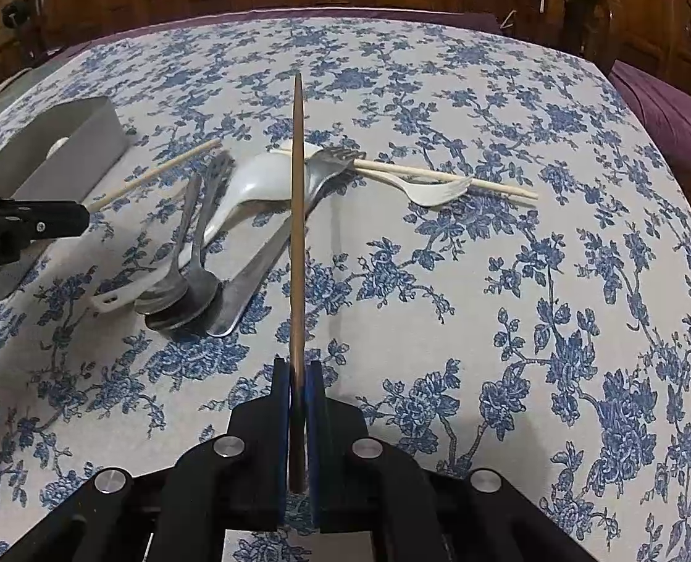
<question>Report the depth value at point 335,170.
A) 106 cm
B) 51 cm
C) 24 cm
D) 222 cm</question>
<answer>C</answer>
<question>ok so point 283,368 and point 444,512, which one is further away from the camera in this shot
A) point 283,368
B) point 444,512</question>
<answer>A</answer>
<question>Give me the depth of point 172,253.
A) 22 cm
B) 13 cm</question>
<answer>A</answer>
<question>How far off is point 50,122 from point 283,368?
A) 40 cm
B) 135 cm
C) 73 cm
D) 250 cm</question>
<answer>A</answer>
<question>Compute the depth of point 72,163 in camera coordinates.
A) 38 cm
B) 58 cm
C) 24 cm</question>
<answer>C</answer>
<question>Say the depth of point 50,122.
A) 60 cm
B) 29 cm
C) 42 cm
D) 85 cm</question>
<answer>B</answer>
<question>Quick check: how far is point 444,512 from point 72,163?
A) 20 cm
B) 95 cm
C) 56 cm
D) 33 cm</question>
<answer>D</answer>
